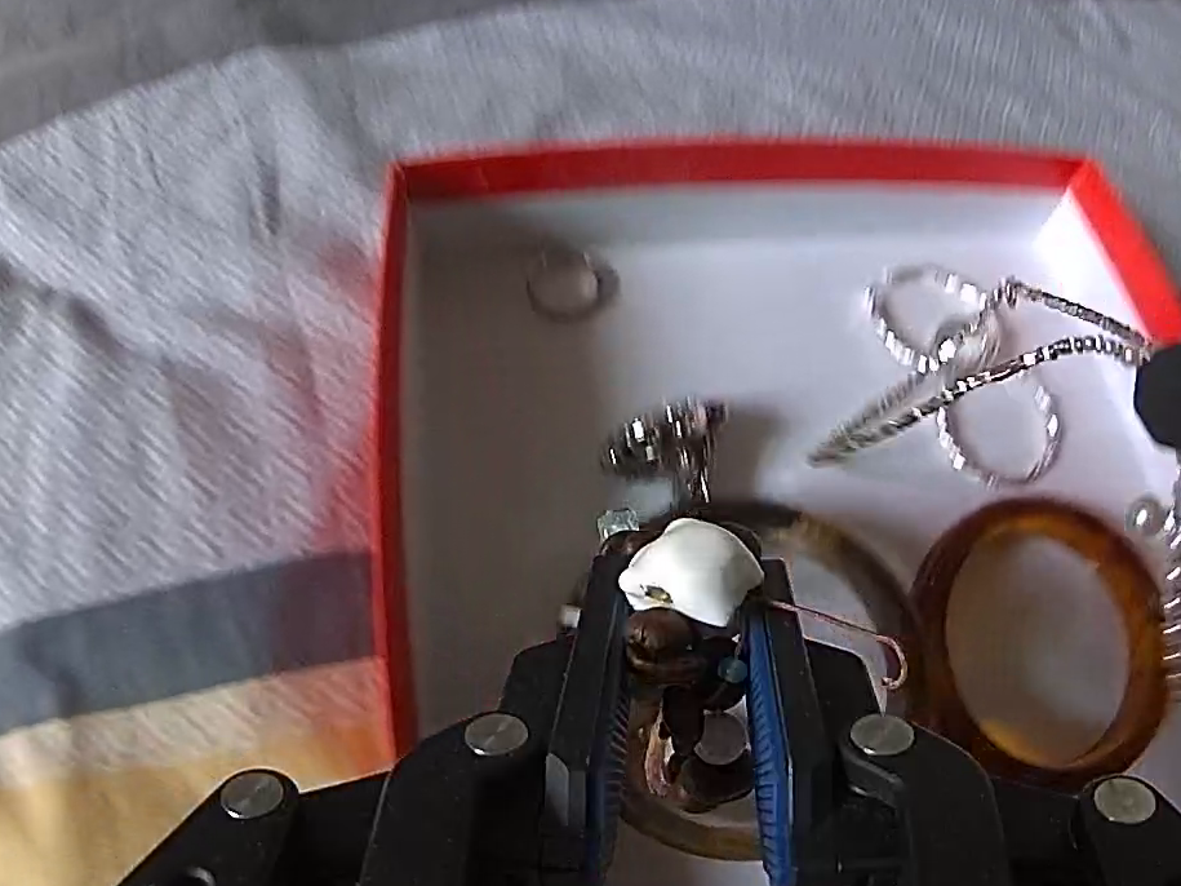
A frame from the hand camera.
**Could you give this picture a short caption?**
Gripper picking up jewellery from a box

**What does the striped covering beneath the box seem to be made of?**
Woven fabric

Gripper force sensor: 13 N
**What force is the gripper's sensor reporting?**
The gripper force sensor reads 13 N.

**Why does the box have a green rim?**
The box's rim is actually red, not green.

